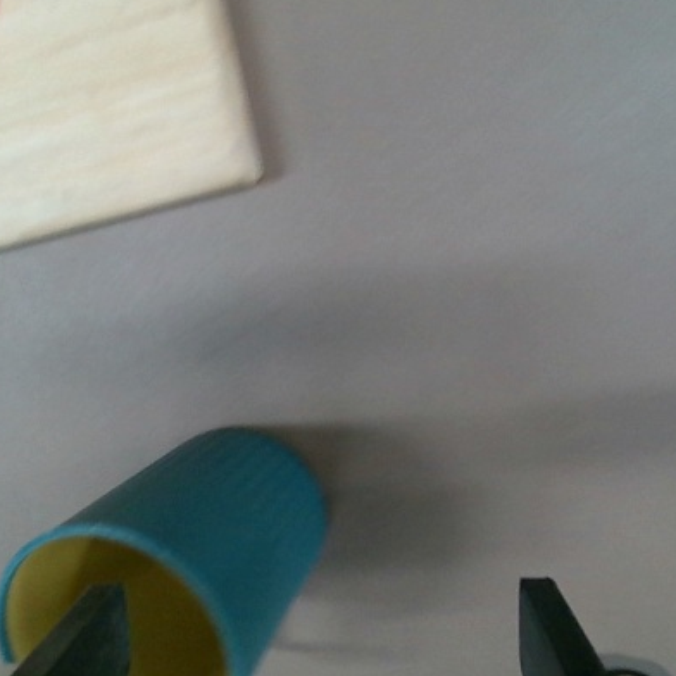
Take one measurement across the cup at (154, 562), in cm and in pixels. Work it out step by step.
Physical size ≈ 6.9 cm
Endpoints: (97, 500), (254, 669)
Size in the image = √((254 - 97)² + (669 - 500)²) = 231 px
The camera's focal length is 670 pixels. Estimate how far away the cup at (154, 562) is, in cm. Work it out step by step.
Depth = focal length · physical size / size in the image = 670 · 6.9 / 231 = 20.0 cm
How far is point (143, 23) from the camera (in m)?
0.24
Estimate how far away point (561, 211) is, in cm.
23.2
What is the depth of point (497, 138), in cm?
23.2
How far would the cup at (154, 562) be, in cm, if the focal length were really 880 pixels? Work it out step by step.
Depth = focal length · physical size / size in the image = 880 · 6.9 / 231 = 26.3 cm
